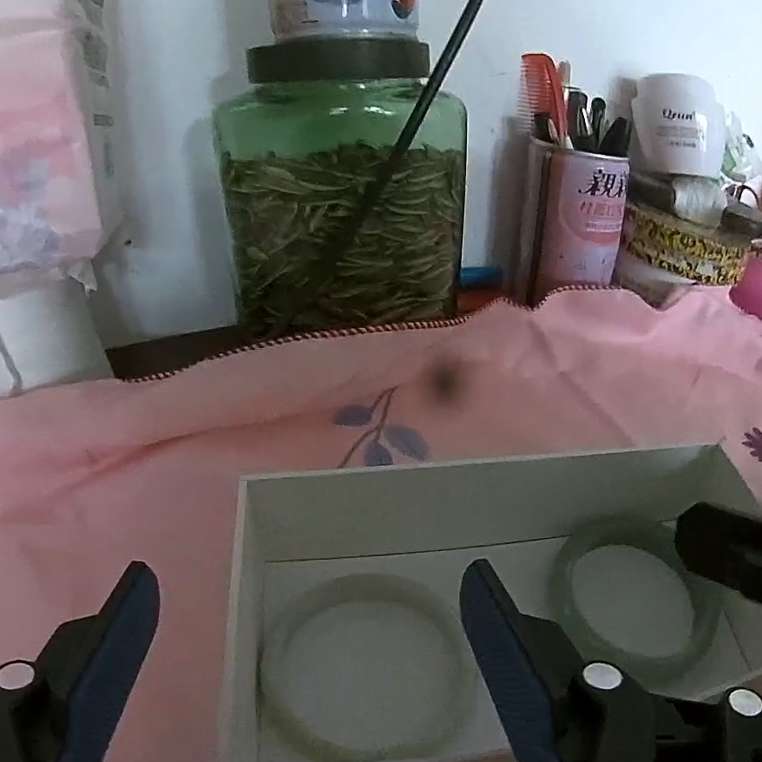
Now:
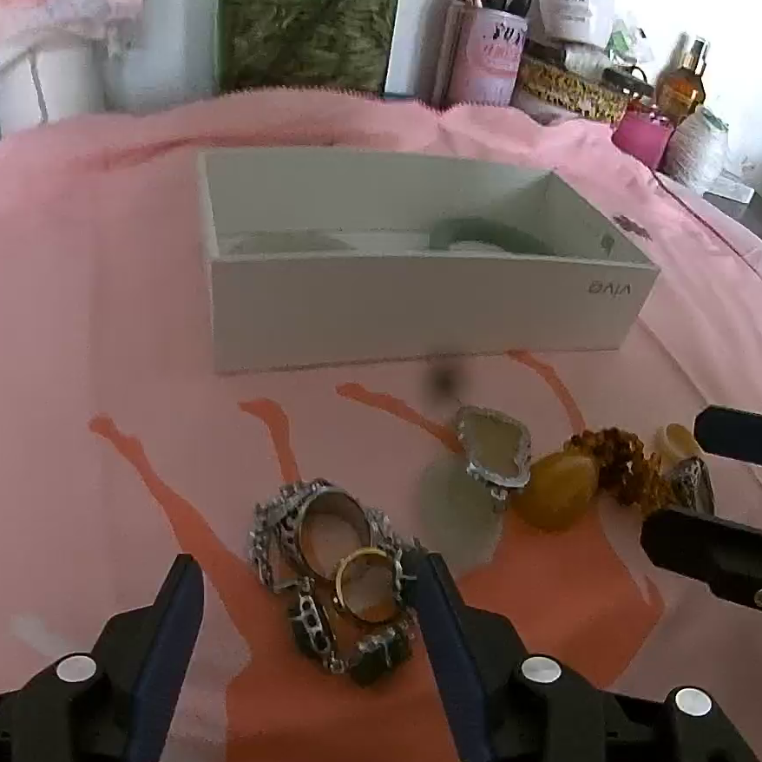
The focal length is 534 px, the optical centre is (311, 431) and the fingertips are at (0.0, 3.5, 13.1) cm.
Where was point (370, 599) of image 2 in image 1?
out of view
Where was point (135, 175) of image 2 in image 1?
[124, 483]
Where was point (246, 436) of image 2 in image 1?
out of view
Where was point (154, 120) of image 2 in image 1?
[145, 397]
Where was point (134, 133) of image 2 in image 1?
[116, 423]
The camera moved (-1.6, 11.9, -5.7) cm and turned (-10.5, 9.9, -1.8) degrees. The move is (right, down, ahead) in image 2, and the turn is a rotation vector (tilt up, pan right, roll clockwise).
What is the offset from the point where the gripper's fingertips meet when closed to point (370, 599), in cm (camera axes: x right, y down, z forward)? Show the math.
Same point in image 1: out of view, so can't triangulate
Depth ≈ 13.4 cm
Right of the camera ≈ 1.5 cm
Down from the camera ≈ 4.4 cm
From the fingertips = (right, down, depth) - fingertips = (1.5, 4.4, 13.4) - (0.0, 3.5, 13.1) = (1.5, 0.9, 0.3) cm
Would closing now pinch that exact spot? yes
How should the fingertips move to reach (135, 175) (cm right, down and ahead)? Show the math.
Same point in image 1: (124, 483)
Lens distortion: too large to triangulate
Depth ≈ 25.3 cm
Right of the camera ≈ -9.5 cm
Down from the camera ≈ -13.8 cm
From the fingertips = (right, down, depth) - fingertips = (-9.5, -13.8, 25.3) - (0.0, 3.5, 13.1) = (-9.5, -17.3, 12.2) cm
Would closing now pinch that exact spot? no
